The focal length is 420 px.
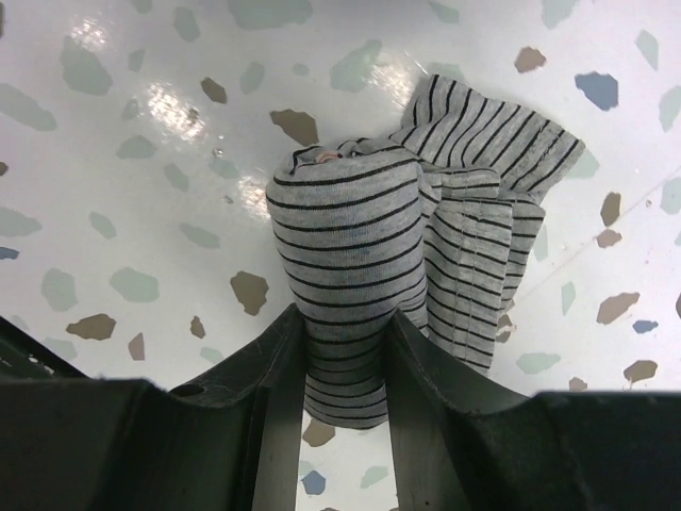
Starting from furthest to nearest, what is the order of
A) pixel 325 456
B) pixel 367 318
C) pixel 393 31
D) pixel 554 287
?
pixel 325 456
pixel 554 287
pixel 393 31
pixel 367 318

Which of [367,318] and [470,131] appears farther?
[470,131]

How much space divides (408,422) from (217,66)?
5.23 inches

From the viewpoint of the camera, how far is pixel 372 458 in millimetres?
206

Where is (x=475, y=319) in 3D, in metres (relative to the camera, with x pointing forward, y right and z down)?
(0.153, 0.046, 0.021)

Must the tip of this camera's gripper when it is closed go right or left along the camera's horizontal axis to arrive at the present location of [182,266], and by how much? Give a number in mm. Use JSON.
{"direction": "left", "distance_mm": 66}

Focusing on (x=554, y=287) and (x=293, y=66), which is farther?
(x=554, y=287)

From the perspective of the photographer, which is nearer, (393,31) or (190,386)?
(190,386)

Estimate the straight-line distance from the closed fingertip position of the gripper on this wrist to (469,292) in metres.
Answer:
0.04

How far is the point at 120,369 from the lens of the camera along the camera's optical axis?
18.2cm

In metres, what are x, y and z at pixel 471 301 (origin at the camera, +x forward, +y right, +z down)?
(0.151, 0.044, 0.014)

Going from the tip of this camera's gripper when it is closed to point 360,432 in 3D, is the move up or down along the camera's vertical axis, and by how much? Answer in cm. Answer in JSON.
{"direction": "down", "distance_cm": 6.4}

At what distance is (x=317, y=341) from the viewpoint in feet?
0.42

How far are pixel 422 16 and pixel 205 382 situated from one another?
0.14m

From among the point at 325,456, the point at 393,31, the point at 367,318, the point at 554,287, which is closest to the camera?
the point at 367,318

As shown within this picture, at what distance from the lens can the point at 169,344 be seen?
7.08 inches

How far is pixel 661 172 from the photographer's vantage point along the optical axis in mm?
167

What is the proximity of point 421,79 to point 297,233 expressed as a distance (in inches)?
3.22

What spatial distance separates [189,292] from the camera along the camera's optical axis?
0.17 metres

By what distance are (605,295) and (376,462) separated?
0.13 metres

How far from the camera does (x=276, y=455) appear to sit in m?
0.08

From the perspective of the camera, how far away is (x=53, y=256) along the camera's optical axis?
16.5 centimetres

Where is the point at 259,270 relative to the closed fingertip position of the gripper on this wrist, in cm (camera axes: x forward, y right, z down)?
(2.2, -3.5, -1.4)

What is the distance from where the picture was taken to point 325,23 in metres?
0.14

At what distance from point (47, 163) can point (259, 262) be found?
8.6cm

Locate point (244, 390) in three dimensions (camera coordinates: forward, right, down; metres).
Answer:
(0.075, -0.019, 0.023)
